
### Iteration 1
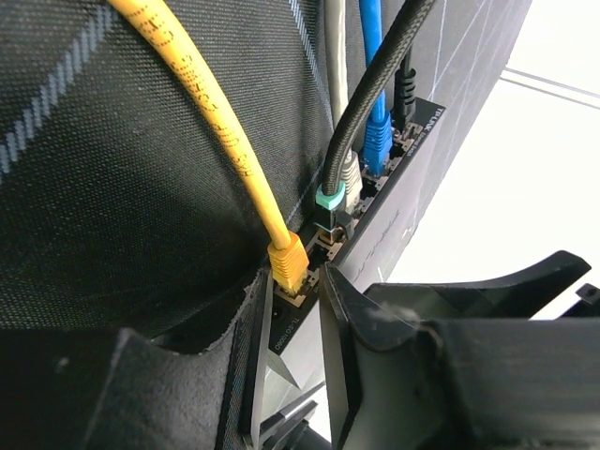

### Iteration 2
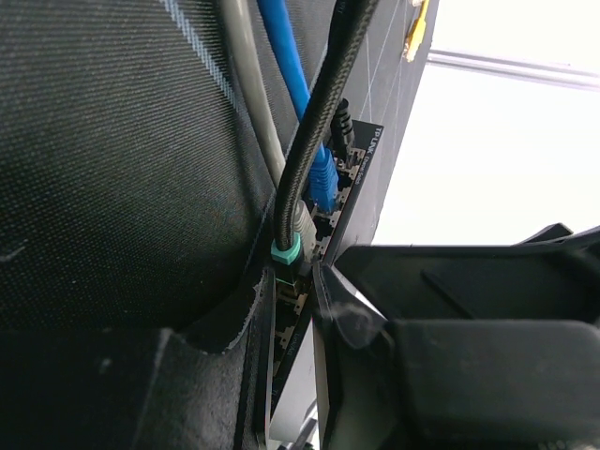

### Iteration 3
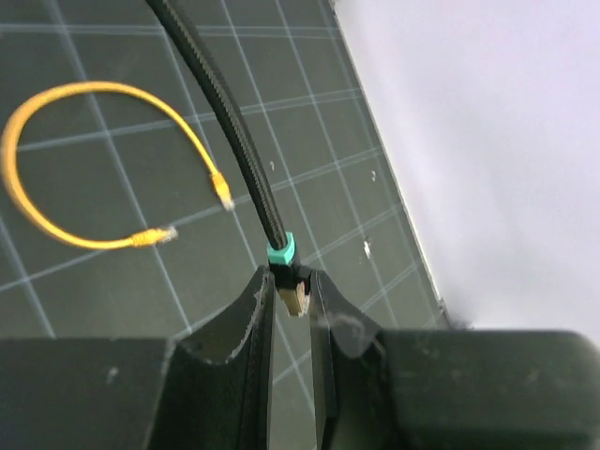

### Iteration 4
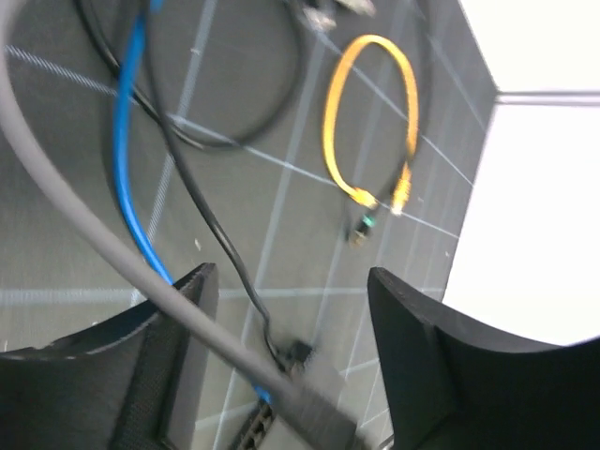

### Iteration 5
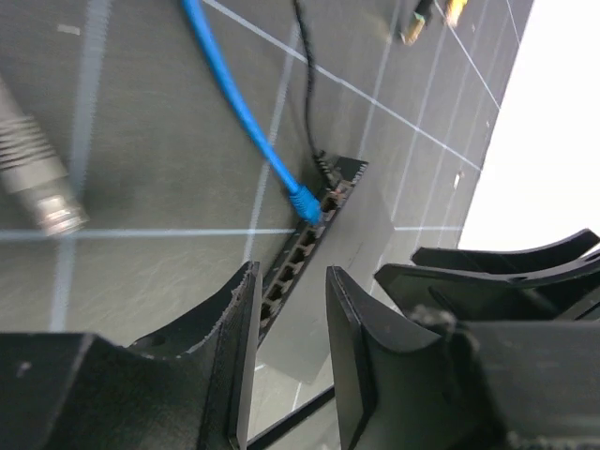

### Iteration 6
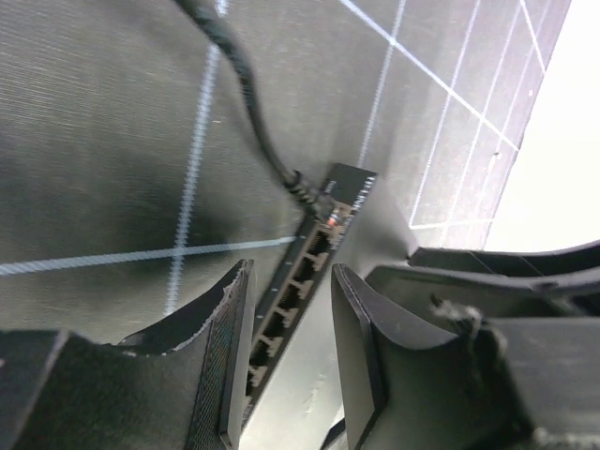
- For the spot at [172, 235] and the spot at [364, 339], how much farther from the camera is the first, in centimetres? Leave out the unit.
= 4.7
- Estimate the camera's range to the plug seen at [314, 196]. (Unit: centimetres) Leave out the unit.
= 16.1
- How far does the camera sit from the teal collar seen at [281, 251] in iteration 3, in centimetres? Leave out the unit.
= 12.7
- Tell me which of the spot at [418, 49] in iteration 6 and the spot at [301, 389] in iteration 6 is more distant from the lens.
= spot at [418, 49] in iteration 6
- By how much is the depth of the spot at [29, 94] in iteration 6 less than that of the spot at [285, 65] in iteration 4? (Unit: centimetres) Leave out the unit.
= 18.8
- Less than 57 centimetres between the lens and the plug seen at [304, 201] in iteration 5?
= yes
